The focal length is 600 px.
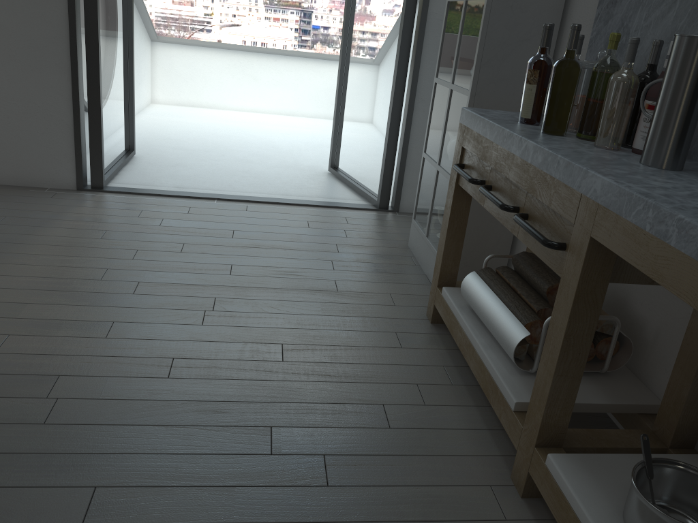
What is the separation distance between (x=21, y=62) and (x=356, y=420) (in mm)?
3126

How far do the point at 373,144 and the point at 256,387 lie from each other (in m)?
19.8

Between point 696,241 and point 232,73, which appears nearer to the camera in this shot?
point 696,241

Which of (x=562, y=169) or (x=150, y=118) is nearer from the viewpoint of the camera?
(x=562, y=169)

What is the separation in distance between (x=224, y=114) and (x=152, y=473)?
6208 mm

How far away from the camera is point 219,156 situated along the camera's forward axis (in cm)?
534

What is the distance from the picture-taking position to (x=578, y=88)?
2.06m

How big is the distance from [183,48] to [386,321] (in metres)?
5.88

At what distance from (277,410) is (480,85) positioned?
1.69 meters

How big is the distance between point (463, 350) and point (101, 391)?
1.29 metres

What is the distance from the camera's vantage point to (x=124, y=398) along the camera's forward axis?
199 cm

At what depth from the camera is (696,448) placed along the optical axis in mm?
1770

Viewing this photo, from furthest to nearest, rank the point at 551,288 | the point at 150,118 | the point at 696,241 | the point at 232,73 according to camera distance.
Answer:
the point at 232,73, the point at 150,118, the point at 551,288, the point at 696,241

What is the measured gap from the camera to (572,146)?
5.94 feet

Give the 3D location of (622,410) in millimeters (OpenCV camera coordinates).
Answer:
(859, 527, 1897)

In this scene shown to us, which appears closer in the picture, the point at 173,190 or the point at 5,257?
the point at 5,257

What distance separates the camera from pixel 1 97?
3.74 m

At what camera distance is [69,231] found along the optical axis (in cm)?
330

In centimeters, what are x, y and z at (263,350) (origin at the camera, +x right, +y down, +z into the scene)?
(-34, 42, 237)

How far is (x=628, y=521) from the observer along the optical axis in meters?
1.38

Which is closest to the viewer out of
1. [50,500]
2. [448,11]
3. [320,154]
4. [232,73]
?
[50,500]

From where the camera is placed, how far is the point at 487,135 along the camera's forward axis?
2192mm

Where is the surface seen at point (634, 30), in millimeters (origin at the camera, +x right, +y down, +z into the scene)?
(1020, -761, 2155)
